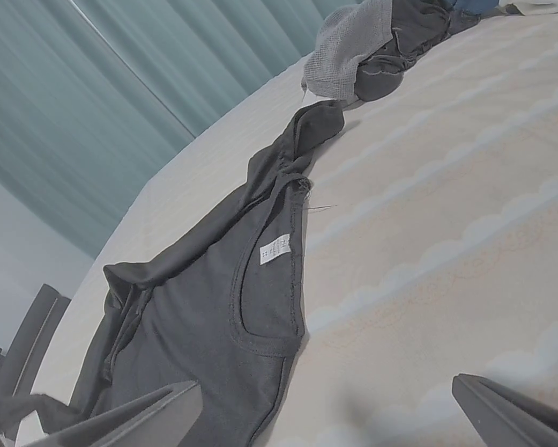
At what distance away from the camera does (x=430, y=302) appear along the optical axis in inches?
5.03

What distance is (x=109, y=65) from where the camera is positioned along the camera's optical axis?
1393 mm

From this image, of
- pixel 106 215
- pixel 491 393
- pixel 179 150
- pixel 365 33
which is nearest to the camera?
pixel 491 393

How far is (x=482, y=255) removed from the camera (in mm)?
123

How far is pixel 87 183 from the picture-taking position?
6.136 ft

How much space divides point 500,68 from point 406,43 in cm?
17.5

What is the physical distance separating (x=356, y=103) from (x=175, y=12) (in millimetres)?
1453

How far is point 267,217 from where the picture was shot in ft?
0.945

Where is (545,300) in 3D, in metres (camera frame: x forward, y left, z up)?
(0.086, -0.118, -0.033)

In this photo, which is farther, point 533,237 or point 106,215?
point 106,215

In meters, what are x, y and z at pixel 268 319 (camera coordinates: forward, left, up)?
(0.196, 0.008, -0.069)

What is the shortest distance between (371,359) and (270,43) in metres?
1.610

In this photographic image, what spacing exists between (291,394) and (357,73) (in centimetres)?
37.0

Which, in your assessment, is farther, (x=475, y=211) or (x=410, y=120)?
(x=410, y=120)

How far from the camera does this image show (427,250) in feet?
0.493

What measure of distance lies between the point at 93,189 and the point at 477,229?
91.71 inches

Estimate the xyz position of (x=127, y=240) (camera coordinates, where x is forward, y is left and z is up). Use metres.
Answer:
(0.782, 0.450, -0.045)

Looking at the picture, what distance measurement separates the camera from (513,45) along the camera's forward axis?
232 millimetres

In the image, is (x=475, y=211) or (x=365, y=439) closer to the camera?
(x=365, y=439)

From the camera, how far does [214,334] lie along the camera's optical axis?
0.735 ft

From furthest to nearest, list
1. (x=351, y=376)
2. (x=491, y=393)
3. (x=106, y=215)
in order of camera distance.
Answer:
(x=106, y=215), (x=351, y=376), (x=491, y=393)

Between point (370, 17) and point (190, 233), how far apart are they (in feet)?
1.334

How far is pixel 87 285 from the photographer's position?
857 millimetres
